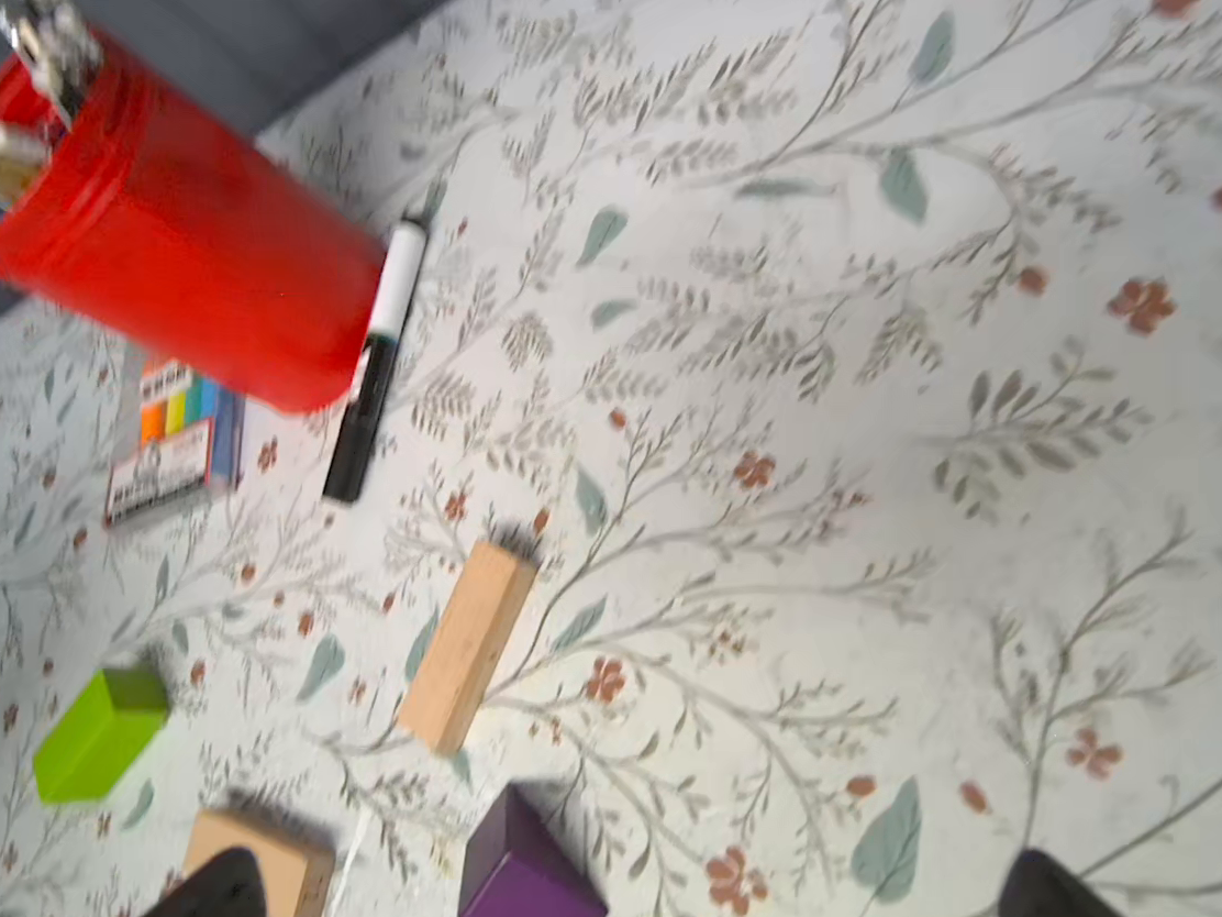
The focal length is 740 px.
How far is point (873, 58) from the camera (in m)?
0.295
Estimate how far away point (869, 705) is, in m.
0.229
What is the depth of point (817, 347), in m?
0.271
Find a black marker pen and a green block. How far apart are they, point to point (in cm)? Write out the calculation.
Black marker pen: pixel (403, 252), depth ≈ 37.5 cm
Green block: pixel (111, 724), depth ≈ 36.0 cm
Difference in the image plane ≈ 25.8 cm
Depth difference = 37.5 − 36.0 = 1.5 cm
Total distance = √(difference in the image plane² + depth difference²) = √(25.8² + 1.5²) = 25.8 cm
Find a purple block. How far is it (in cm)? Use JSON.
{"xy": [529, 903], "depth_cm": 24.2}
